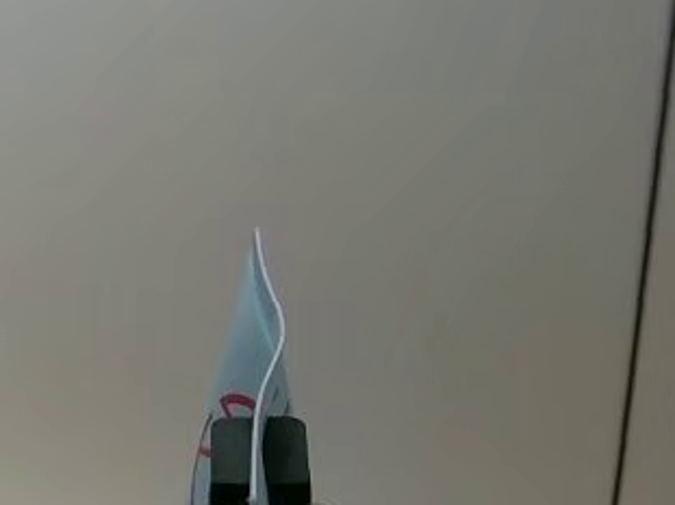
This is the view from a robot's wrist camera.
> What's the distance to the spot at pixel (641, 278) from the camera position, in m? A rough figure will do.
0.49 m.
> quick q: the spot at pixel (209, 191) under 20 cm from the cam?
No.
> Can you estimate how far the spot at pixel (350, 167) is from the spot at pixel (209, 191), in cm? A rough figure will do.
8 cm.
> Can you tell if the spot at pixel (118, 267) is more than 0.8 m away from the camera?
No.
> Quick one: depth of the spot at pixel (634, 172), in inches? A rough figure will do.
19 in.
